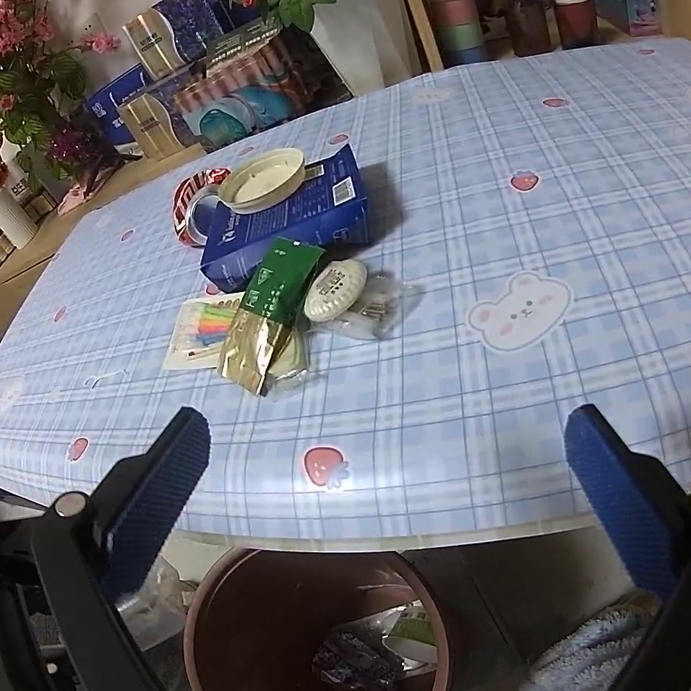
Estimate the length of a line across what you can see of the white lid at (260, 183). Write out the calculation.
True span ≈ 9.0 cm
Edges: (223, 204), (303, 160)
Apparent span = √((303 − 223)² + (204 − 160)²) = 91 px
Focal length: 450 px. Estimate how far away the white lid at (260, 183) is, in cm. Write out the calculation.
Distance from the camera = focal length × true span ÷ apparent span = 450 × 9.0 ÷ 91 = 44.5 cm
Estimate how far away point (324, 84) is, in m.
0.798
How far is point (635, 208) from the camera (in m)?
0.299
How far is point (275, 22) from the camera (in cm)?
70.5
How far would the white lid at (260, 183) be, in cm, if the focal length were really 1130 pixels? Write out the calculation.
Distance from the camera = focal length × true span ÷ apparent span = 1130 × 9.0 ÷ 91 = 111.8 cm
